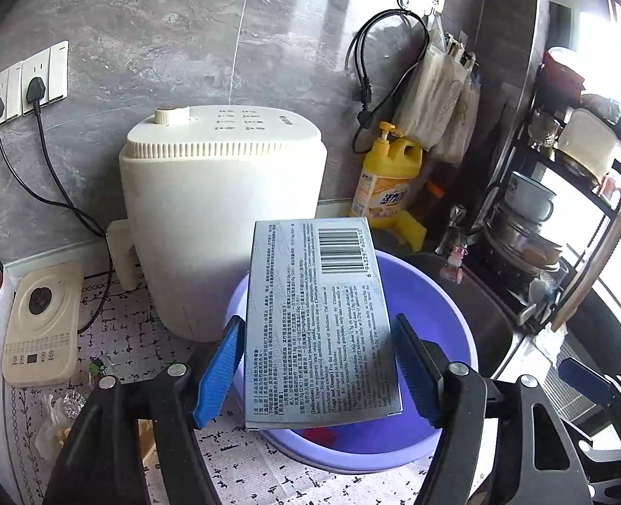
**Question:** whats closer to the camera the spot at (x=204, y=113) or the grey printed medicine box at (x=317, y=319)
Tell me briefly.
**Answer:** I'd say the grey printed medicine box at (x=317, y=319).

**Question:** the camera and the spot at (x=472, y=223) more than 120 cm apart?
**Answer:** no

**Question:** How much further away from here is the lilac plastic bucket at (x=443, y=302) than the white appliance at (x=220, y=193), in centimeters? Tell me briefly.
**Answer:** Just about 2.9 cm.

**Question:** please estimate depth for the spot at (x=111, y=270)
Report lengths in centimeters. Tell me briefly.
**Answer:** The depth is 29.2 cm.

